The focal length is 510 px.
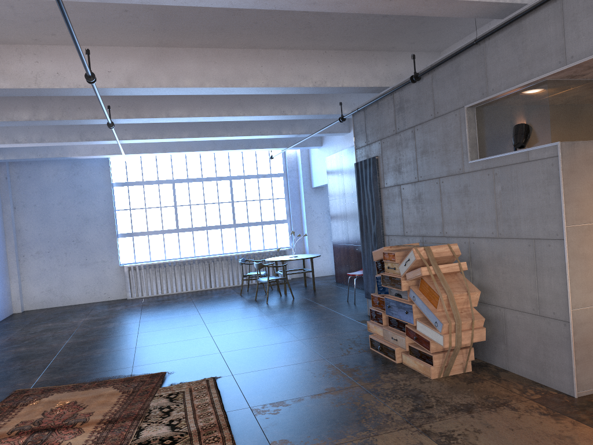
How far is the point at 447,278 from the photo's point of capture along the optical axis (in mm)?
5245

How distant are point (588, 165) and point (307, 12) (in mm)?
3356

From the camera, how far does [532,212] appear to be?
4599 mm

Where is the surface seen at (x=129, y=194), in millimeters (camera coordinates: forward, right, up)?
(13338, -4914, 1007)

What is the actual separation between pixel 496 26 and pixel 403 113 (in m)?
2.00

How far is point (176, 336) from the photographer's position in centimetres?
810

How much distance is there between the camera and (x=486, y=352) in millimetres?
5454

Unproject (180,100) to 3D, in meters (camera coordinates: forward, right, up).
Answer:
(8.25, -2.21, 2.14)

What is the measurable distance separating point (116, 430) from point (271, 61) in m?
4.81

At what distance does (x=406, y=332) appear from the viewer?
5.54 meters

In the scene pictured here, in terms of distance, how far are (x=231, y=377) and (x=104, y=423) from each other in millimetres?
1485

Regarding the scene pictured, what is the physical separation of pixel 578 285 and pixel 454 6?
8.75 feet

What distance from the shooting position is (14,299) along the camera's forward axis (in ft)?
40.1

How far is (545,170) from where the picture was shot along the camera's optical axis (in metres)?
4.40

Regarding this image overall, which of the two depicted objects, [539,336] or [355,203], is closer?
[539,336]

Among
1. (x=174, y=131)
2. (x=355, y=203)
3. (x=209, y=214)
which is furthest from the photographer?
(x=209, y=214)

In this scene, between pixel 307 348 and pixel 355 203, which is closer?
pixel 307 348

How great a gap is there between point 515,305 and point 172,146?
9263 mm

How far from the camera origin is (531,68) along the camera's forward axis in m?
4.44

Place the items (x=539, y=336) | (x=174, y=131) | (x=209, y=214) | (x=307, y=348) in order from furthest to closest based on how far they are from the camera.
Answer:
(x=209, y=214) → (x=174, y=131) → (x=307, y=348) → (x=539, y=336)

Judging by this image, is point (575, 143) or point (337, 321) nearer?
point (575, 143)

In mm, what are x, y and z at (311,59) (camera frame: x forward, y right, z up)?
(7008, -99, 2381)

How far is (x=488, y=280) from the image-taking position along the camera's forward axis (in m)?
5.30
